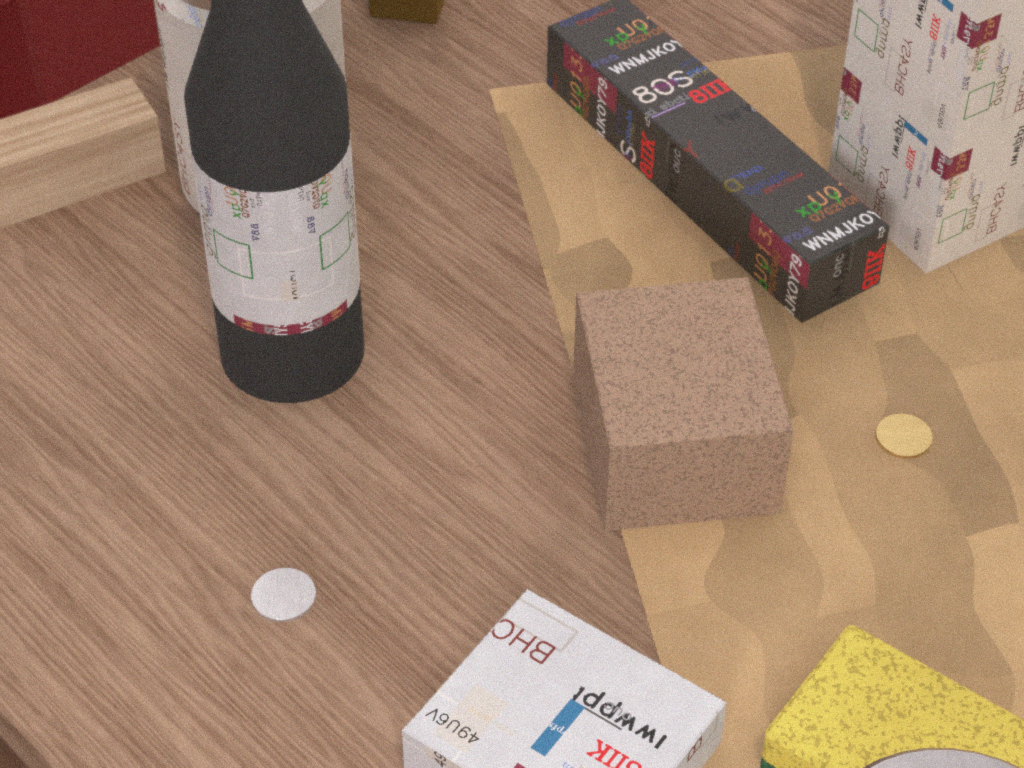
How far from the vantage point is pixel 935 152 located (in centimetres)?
87.3

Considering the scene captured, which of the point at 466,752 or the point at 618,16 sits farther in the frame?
the point at 618,16

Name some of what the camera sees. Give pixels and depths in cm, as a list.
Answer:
- box (680,404): 79.5 cm

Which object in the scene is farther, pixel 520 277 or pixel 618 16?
pixel 618 16

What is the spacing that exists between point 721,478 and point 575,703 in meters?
0.12

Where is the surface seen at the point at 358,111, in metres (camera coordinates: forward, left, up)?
(0.989, 0.072, 0.127)

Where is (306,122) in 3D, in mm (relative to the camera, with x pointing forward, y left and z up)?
(764, 74, 94)

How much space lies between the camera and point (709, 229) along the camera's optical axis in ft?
3.04

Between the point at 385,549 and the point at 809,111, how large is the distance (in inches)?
12.59

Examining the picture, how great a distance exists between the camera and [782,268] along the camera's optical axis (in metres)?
0.89

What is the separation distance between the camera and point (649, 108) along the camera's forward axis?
93.4 centimetres

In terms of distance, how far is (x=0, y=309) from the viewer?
0.90 metres

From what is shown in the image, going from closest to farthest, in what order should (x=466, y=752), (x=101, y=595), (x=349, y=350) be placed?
(x=466, y=752), (x=101, y=595), (x=349, y=350)

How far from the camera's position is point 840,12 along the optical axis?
104.1 cm

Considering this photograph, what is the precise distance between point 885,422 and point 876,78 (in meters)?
0.15

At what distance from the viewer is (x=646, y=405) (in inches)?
31.28

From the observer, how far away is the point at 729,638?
78.3 centimetres

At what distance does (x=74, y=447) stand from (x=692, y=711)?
27.8cm
